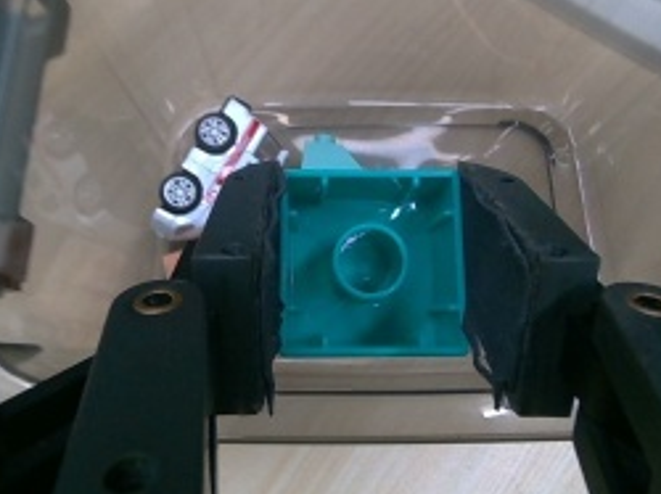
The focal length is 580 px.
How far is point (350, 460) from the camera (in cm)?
23.3
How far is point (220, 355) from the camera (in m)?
0.079
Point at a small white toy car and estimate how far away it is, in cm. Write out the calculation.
Location: (236, 143)
Edges: (151, 219), (260, 123)
Apparent size = sqrt((260 - 151)^2 + (219 - 123)^2) = 145 px
True size: about 5.8 cm
Depth = focal length * true size / apparent size = 580 * 5.8 / 145 = 23.2 cm
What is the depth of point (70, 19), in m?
0.180
